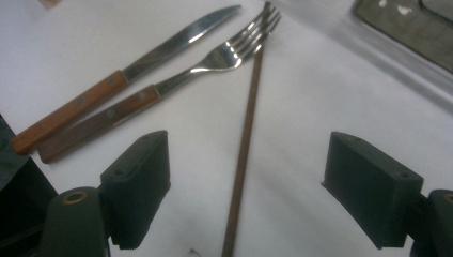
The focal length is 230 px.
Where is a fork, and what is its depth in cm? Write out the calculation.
Location: (236, 50)
Edge pixels: (45, 162), (279, 20)
Size in pixels = √((279 − 45)² + (162 − 20)²) = 274 px
True size ≈ 20.8 cm
Distance from the camera = focal length × true size ÷ size in pixels = 230 × 20.8 ÷ 274 = 17.5 cm
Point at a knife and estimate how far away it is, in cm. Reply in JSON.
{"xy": [116, 81], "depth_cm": 17.8}
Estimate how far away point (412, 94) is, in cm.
15.3
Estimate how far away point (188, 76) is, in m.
0.178
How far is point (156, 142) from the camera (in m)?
0.090
